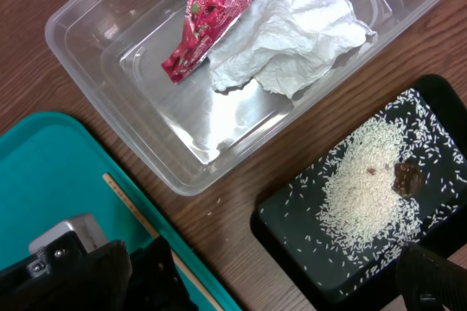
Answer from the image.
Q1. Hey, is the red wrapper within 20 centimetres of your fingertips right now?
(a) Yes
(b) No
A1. (b)

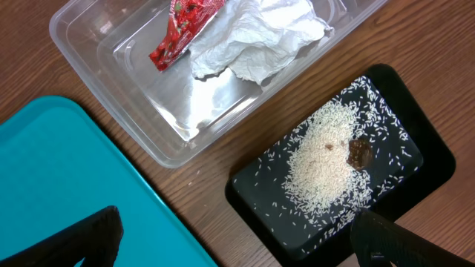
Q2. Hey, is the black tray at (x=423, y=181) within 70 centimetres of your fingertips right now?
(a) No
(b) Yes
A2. (b)

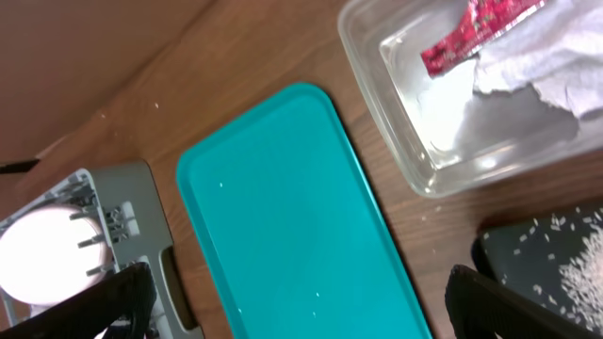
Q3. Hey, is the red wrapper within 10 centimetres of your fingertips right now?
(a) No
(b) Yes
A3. (a)

